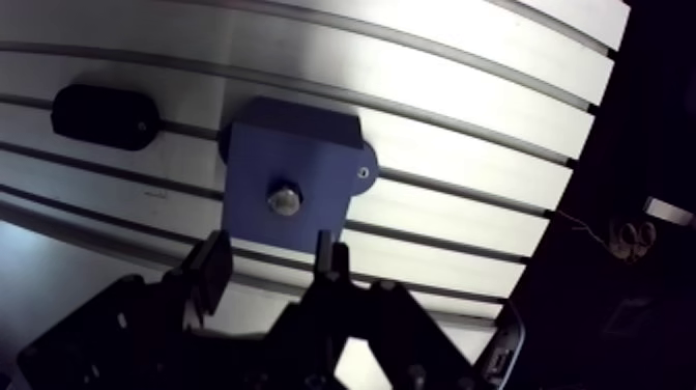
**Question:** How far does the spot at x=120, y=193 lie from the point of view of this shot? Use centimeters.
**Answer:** That's 30.7 cm.

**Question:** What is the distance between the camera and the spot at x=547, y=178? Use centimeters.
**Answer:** 30.0 cm or so.

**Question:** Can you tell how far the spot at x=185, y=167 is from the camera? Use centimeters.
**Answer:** Approximately 29.6 cm.

